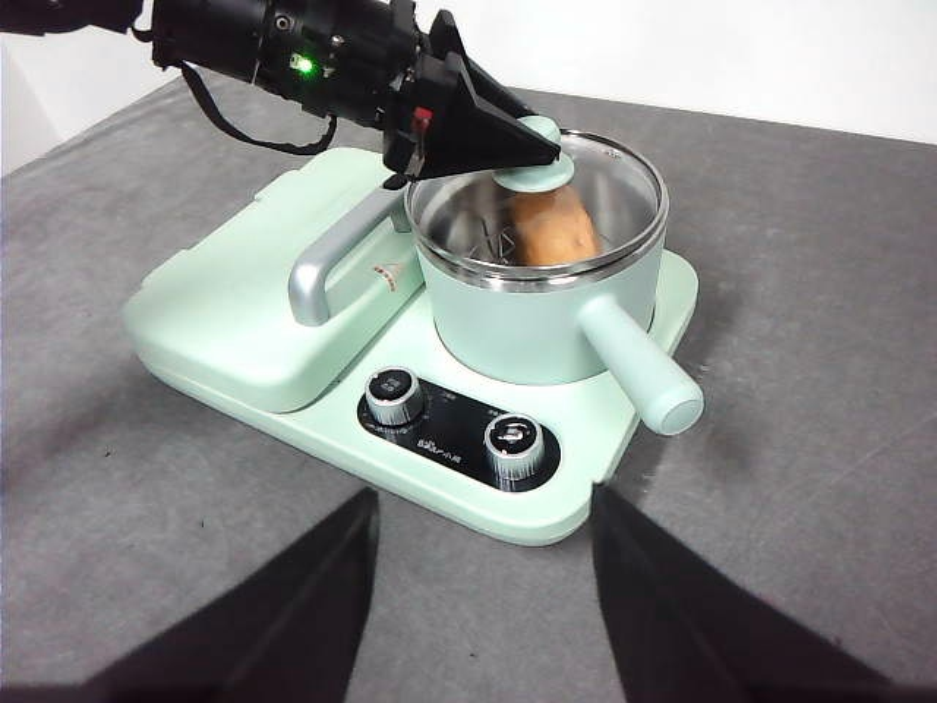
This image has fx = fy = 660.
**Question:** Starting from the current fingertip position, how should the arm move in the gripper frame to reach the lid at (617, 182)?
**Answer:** 8.6 centimeters right; 2.0 centimeters up; 32.1 centimeters forward

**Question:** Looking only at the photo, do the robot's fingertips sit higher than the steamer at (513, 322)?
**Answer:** No

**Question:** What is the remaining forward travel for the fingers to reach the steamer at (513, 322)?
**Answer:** 24.8 centimeters

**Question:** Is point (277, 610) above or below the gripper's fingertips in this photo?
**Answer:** Below

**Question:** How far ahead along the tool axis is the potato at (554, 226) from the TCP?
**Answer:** 29.0 centimeters

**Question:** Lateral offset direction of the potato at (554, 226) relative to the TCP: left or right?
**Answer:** Right

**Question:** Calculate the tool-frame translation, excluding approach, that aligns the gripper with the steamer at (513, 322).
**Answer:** 1.8 centimeters right; 4.9 centimeters down

